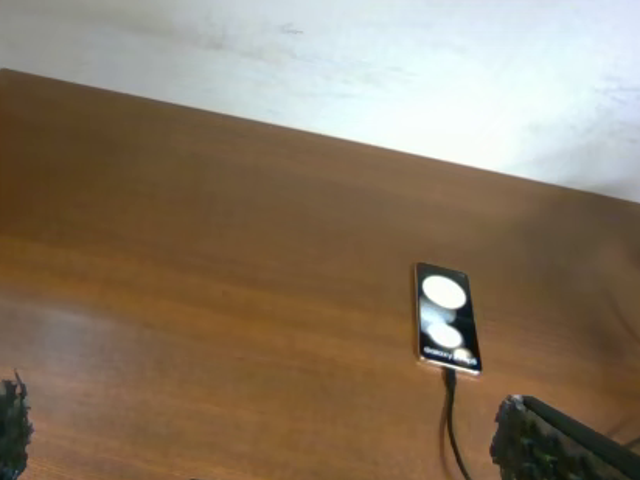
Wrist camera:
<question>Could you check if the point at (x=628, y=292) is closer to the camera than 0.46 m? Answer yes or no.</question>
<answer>No</answer>
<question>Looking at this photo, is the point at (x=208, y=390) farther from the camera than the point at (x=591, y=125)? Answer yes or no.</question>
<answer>No</answer>
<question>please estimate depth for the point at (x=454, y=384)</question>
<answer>0.555 m</answer>
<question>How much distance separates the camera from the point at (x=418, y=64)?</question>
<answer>0.848 m</answer>
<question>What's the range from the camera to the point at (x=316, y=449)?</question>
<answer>0.458 m</answer>
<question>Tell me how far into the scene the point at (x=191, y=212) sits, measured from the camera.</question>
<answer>0.676 m</answer>
